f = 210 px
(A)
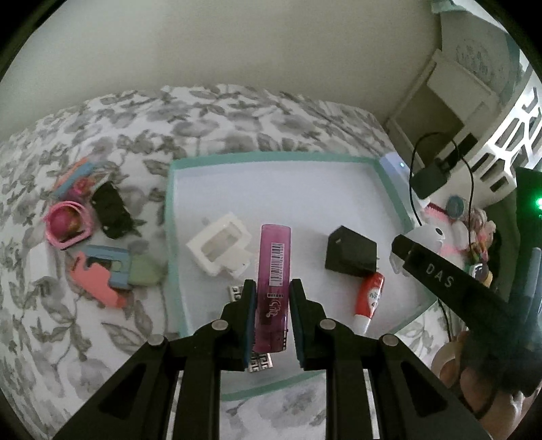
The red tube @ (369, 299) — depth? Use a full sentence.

The red tube @ (369, 299) lies at roughly 194 millimeters from the camera.

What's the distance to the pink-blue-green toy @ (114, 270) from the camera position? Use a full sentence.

Along the camera's viewing axis, the pink-blue-green toy @ (114, 270) is 154 millimeters out.

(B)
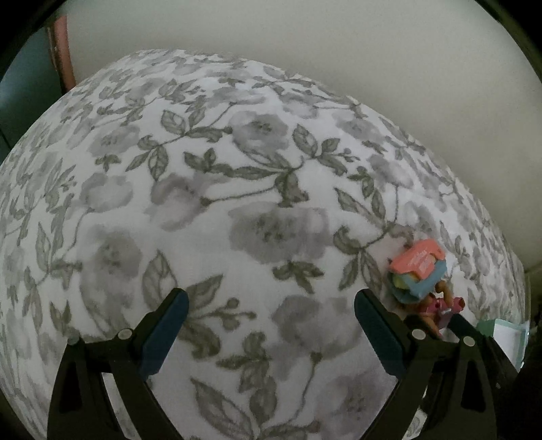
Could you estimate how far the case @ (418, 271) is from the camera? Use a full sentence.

The estimated depth of the case @ (418, 271) from the camera is 135 millimeters.

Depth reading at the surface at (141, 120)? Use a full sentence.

The surface at (141, 120) has a depth from the camera of 187 millimeters.

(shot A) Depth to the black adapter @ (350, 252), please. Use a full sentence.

Looking through the camera, the black adapter @ (350, 252) is about 200 millimeters away.

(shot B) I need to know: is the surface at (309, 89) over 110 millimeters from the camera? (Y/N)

Y

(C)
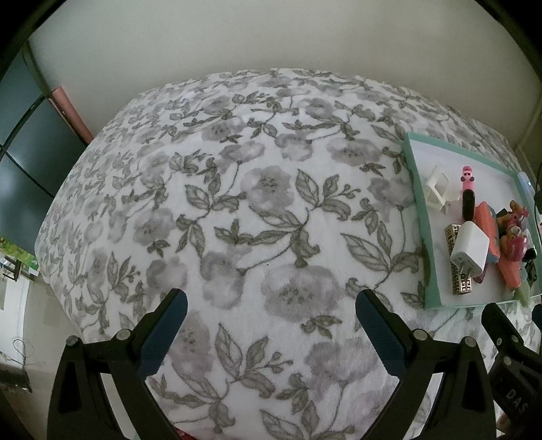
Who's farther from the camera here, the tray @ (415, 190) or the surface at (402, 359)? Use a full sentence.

Checking the tray @ (415, 190) against the surface at (402, 359), the farther from the camera turns out to be the tray @ (415, 190).

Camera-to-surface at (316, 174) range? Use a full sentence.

The distance from the camera to the surface at (316, 174) comes out to 249 millimeters.

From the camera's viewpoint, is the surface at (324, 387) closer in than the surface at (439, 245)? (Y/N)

Y

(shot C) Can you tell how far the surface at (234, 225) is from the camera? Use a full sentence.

Relative to the camera, the surface at (234, 225) sits at a depth of 235 millimeters.

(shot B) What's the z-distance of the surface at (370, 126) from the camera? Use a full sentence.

From the lens, the surface at (370, 126) is about 247 millimeters away.

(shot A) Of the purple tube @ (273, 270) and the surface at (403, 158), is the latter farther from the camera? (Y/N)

Y

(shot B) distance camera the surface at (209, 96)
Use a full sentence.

By my estimate, the surface at (209, 96) is 219 millimeters from the camera.

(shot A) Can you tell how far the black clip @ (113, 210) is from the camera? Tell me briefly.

The depth of the black clip @ (113, 210) is 169 millimeters.

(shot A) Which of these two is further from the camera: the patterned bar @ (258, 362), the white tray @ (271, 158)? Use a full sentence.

Out of the patterned bar @ (258, 362) and the white tray @ (271, 158), the one further from the camera is the white tray.

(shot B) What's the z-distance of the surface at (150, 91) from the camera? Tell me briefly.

The surface at (150, 91) is at a depth of 216 millimeters.

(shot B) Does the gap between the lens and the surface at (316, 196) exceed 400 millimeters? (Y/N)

N

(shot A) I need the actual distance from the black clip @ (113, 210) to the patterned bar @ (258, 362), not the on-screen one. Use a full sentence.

The patterned bar @ (258, 362) lies at a distance from the black clip @ (113, 210) of about 203 millimeters.

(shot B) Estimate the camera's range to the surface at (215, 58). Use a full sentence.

The photo places the surface at (215, 58) at a depth of 286 millimeters.

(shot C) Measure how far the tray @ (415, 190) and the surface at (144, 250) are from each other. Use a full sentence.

Going straight from the tray @ (415, 190) to the surface at (144, 250) covers 358 millimeters.

